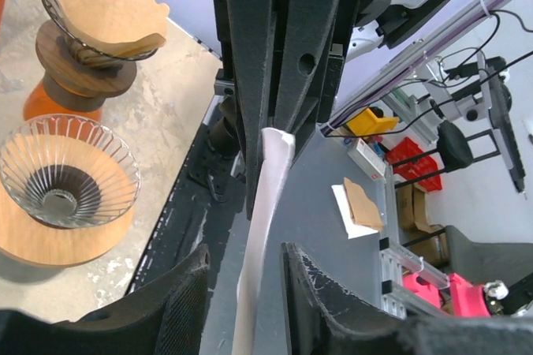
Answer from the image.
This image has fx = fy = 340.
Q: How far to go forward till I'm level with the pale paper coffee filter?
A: ~0.242 m.
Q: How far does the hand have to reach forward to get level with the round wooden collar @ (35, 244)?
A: ~0.064 m.
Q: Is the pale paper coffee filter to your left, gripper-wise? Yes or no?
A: Yes.
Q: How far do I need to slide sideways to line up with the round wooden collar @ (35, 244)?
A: 0.173 m to the left.
